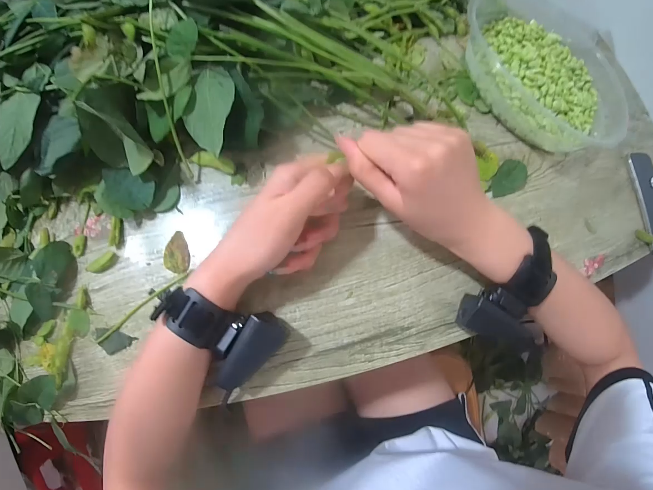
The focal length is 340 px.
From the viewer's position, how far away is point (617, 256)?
0.303m

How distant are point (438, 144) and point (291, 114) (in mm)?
155

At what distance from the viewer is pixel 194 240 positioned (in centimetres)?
30.7

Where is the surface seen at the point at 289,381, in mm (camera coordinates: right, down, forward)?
(-32, 118, 278)

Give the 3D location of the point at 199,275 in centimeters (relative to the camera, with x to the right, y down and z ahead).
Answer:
(-9.4, 2.2, 23.9)

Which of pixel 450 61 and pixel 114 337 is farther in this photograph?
pixel 450 61

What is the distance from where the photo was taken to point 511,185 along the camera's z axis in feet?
1.049

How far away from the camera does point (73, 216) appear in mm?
308

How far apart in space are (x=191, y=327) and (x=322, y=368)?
11.8 centimetres

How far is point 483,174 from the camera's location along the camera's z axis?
32.0cm

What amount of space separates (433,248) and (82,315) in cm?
35.8

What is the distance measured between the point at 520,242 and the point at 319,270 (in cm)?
17.0

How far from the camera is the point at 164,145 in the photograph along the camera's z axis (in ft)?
1.028

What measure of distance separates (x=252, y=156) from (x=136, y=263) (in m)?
0.155

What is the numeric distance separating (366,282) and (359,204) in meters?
0.070

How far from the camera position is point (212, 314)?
233mm

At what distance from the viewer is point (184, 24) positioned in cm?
24.5

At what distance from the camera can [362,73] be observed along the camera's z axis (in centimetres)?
27.6

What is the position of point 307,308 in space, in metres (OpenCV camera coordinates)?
(-0.017, 0.055, 0.292)
